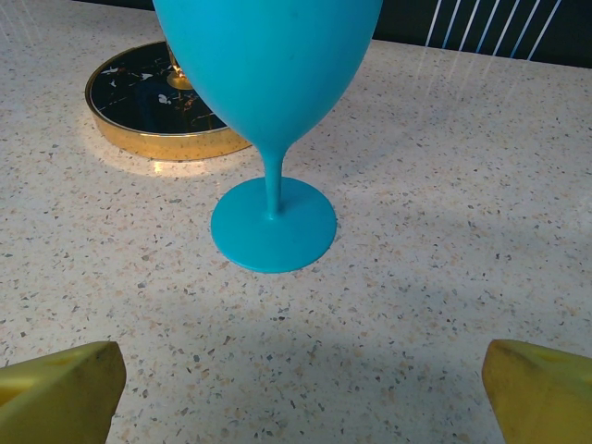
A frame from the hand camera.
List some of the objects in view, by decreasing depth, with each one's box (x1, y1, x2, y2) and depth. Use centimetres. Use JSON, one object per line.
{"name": "black gold round base", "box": [85, 42, 251, 161], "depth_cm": 26.3}
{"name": "blue wine glass", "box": [154, 0, 382, 273], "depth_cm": 10.9}

